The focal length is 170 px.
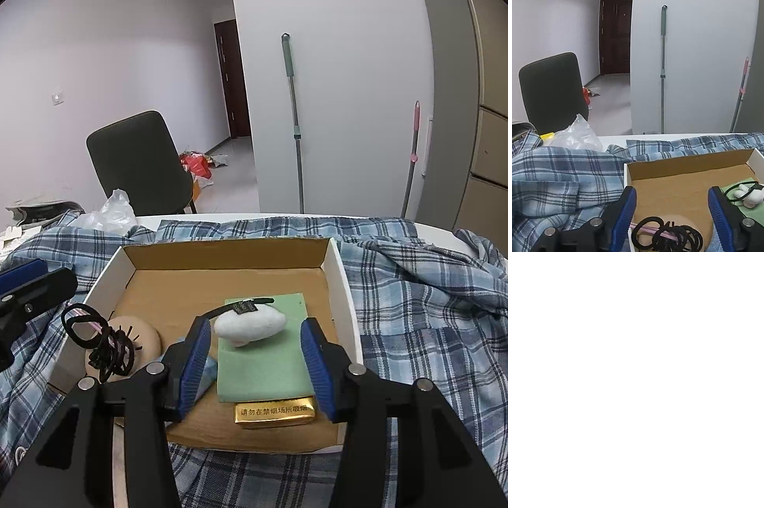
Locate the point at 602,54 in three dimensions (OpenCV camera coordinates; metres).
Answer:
(-0.926, -1.730, 3.702)

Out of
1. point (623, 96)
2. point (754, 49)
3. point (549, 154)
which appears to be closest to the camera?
point (549, 154)

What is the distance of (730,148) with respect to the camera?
32.3 centimetres

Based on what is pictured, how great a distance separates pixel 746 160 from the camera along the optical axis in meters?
0.267

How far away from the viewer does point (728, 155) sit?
0.842ft

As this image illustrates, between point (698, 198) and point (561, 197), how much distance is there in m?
0.199

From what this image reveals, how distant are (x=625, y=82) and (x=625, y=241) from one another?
3425 millimetres

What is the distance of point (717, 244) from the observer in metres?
0.133

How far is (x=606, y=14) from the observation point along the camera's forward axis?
10.441 feet

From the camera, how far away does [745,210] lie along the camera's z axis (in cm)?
16.4

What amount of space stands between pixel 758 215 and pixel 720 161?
12.3cm

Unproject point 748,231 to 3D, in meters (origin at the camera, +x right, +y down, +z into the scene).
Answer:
(0.050, 0.050, 0.054)

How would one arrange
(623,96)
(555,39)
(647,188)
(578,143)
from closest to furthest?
(647,188), (578,143), (555,39), (623,96)

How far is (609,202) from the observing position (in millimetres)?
221

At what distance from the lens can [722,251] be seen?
0.402ft

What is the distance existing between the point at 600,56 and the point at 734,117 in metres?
3.558

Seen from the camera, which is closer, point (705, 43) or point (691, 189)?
point (691, 189)

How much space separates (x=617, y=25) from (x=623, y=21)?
0.180 metres

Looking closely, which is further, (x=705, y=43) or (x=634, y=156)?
(x=705, y=43)

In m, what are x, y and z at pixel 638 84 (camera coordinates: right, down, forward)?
(-0.001, -0.324, 1.301)

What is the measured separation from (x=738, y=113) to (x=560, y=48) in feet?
8.269

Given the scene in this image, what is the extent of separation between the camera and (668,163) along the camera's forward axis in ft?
0.823
